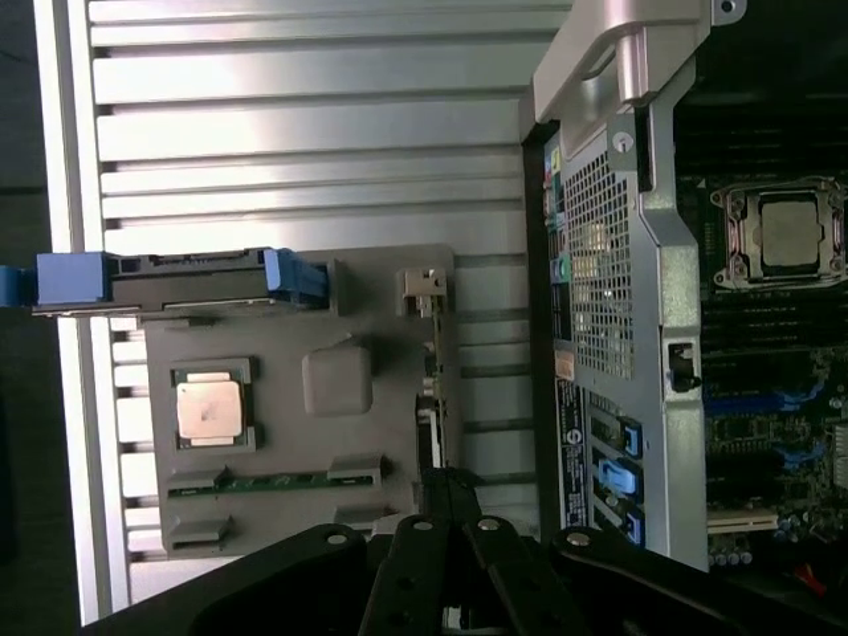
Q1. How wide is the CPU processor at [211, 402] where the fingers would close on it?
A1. 48 mm.

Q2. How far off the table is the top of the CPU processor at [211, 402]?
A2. 24 mm.

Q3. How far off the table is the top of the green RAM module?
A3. 36 mm.

